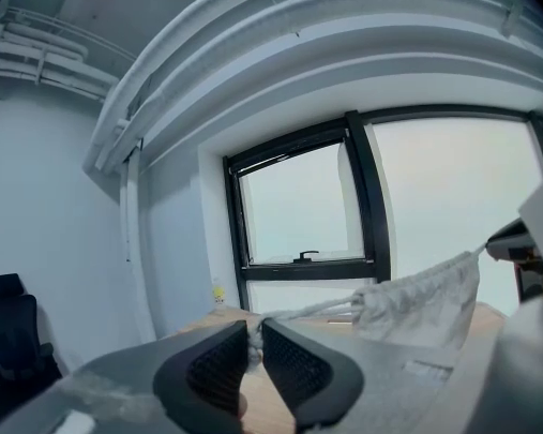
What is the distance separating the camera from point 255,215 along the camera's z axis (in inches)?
46.35

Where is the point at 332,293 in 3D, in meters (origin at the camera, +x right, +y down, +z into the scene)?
(0.390, 0.461, 0.921)

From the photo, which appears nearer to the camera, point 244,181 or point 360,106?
point 360,106

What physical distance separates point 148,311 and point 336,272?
1407 mm

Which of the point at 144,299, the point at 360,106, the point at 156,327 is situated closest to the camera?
the point at 360,106

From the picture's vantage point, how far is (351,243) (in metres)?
0.921

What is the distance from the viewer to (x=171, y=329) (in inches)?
41.08

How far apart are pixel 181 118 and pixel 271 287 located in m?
1.364

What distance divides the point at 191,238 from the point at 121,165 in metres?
1.036

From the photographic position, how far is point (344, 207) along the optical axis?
3.112 feet

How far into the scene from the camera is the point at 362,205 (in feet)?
2.763

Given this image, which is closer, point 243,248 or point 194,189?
point 194,189

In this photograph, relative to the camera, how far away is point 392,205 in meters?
0.841

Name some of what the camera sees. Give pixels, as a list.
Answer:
- bag (423,300)

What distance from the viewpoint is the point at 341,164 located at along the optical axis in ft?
3.113

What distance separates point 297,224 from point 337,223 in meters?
0.253

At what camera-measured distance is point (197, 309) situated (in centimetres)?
90.9

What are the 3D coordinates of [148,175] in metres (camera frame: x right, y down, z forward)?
(-1.151, -0.433, 1.268)
